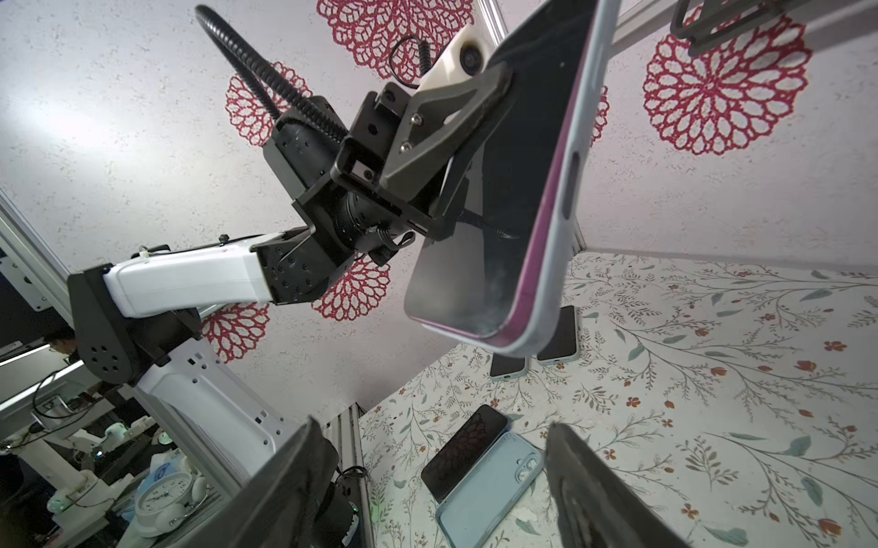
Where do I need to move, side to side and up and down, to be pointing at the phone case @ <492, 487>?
Right 76 millimeters; down 335 millimeters.
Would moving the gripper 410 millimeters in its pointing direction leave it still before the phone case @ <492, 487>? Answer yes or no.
No.
